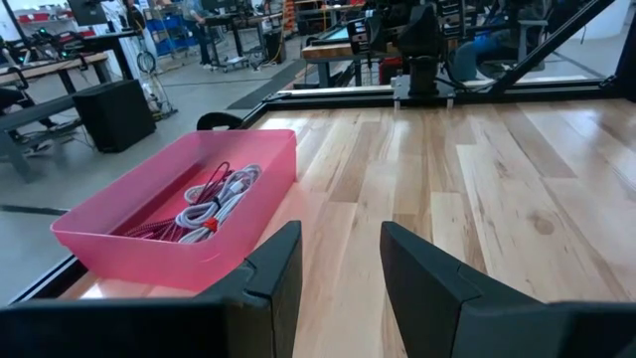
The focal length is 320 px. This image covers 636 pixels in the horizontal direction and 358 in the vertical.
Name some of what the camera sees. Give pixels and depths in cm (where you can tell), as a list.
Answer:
- cables (214,203)
- bin (119,239): 27.8 cm

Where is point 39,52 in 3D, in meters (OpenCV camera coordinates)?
(-2.525, -1.165, 2.861)

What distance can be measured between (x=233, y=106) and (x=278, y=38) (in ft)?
5.799

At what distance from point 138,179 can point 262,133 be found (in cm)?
17.5

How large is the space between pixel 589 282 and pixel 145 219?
47.4cm

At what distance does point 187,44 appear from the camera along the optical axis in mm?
4857

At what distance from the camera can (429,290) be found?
7.1 cm

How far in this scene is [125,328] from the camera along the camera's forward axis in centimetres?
3.5

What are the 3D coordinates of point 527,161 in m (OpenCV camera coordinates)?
(0.279, -0.027, 0.431)

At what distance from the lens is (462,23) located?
502mm

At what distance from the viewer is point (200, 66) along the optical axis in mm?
5329

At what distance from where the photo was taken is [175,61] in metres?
5.096

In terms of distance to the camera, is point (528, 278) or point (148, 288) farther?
point (148, 288)

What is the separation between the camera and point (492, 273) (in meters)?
0.276

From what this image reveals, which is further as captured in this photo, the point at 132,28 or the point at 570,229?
the point at 132,28

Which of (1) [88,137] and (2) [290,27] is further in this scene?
(2) [290,27]

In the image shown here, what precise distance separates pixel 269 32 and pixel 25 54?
2869 millimetres

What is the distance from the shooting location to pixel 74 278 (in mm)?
330
